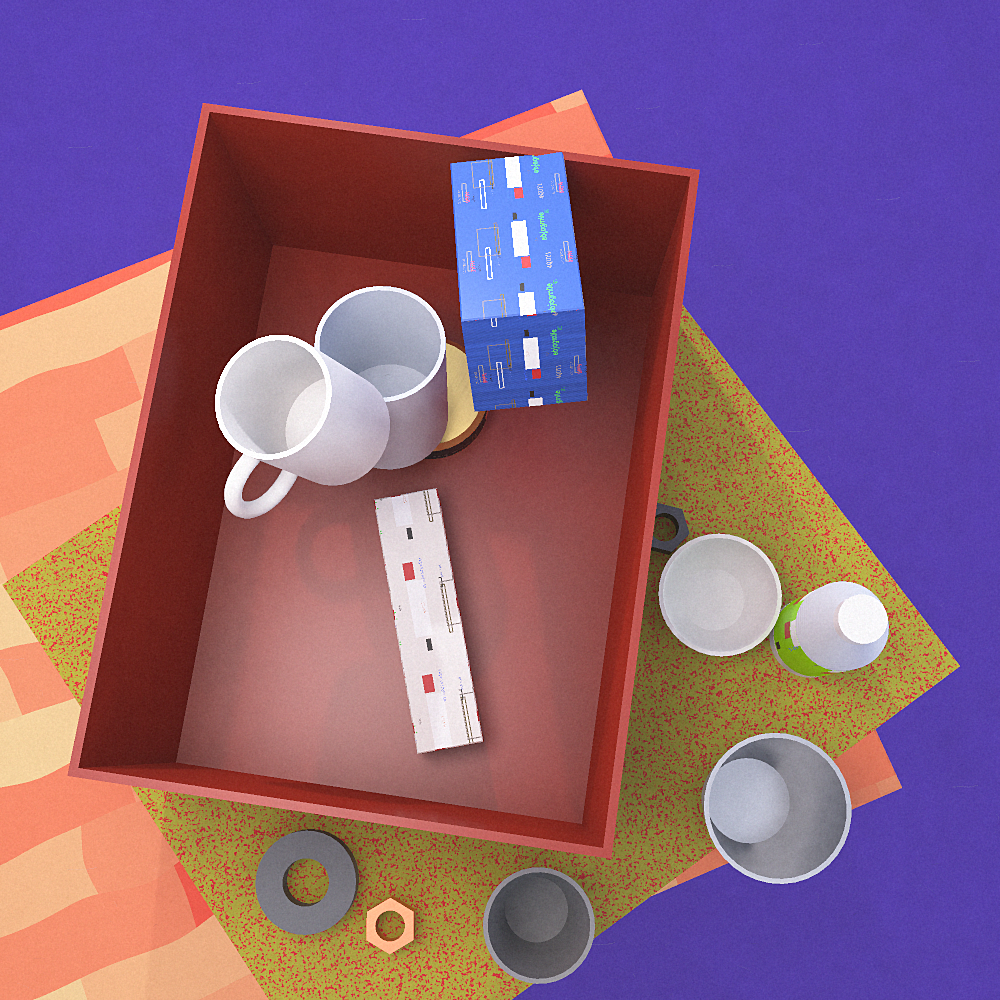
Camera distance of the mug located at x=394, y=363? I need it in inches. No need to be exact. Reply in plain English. That's 37 inches.
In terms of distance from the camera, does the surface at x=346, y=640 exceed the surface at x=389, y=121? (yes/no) No
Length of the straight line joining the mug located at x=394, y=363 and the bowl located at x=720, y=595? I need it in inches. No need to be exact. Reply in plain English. It comes to 11 inches.
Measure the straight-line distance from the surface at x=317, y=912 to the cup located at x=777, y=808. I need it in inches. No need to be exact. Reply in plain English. Approximately 13 inches.
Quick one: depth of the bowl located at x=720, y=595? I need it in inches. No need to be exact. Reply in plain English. 38 inches from the camera.
